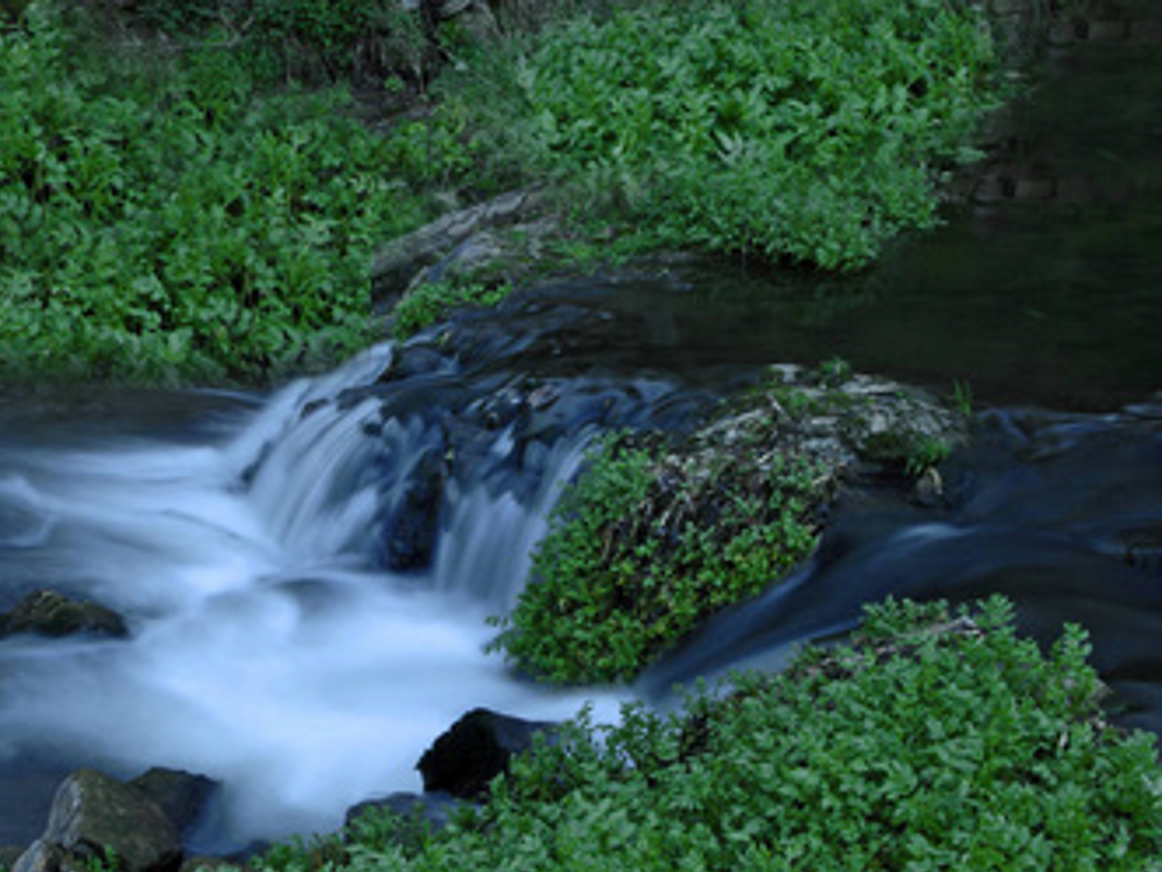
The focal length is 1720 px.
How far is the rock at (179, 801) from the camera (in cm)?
741.2
